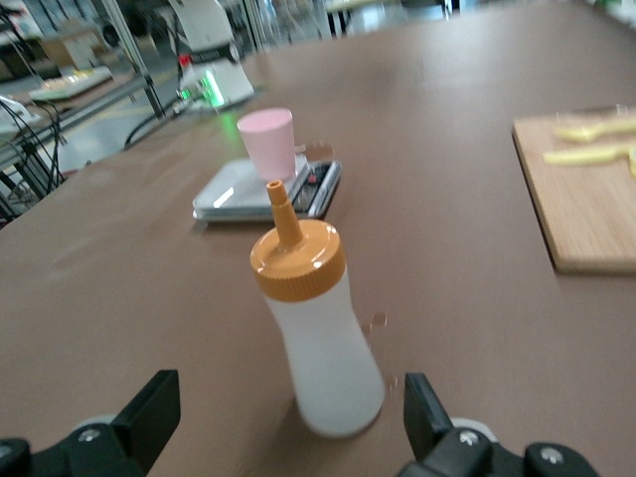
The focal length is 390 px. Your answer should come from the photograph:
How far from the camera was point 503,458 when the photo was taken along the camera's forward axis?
0.334 ft

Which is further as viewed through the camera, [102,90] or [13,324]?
[102,90]

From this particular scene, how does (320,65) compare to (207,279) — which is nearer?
(207,279)

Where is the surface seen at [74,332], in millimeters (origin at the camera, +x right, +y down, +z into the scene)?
(-284, 107, 440)

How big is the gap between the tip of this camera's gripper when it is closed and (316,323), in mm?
61

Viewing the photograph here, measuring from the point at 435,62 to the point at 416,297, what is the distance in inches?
32.90

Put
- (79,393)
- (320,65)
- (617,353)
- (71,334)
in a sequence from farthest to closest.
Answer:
(320,65) → (71,334) → (79,393) → (617,353)

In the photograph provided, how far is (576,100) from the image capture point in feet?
2.146

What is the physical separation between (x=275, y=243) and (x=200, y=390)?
0.201m

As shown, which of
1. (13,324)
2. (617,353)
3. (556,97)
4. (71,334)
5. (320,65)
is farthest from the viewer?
(320,65)

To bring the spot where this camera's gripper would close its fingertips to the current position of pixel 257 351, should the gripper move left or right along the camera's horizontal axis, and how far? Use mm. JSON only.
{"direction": "left", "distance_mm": 49}

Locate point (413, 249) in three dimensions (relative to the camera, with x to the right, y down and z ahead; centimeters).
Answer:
(10.6, 1.1, 43.7)

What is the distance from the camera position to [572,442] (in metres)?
0.253

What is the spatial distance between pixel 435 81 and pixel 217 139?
0.512m

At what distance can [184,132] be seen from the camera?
37.15 inches

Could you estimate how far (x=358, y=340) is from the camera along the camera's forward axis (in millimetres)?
258

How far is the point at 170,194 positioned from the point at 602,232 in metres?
0.628

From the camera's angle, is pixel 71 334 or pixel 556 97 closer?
pixel 71 334

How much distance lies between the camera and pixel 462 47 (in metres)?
1.059

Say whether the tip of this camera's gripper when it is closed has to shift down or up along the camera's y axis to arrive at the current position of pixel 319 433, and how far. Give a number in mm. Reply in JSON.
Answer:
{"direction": "down", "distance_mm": 89}

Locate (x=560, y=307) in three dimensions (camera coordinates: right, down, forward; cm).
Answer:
(21.3, 6.0, 33.7)

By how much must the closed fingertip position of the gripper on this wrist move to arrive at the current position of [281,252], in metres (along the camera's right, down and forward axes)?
(-0.010, -0.053, 0.048)

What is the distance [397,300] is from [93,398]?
0.304 metres

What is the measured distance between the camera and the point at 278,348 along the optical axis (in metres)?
0.365

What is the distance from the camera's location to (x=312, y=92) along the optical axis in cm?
98.9

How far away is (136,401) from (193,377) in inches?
9.91

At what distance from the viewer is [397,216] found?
49.4 centimetres
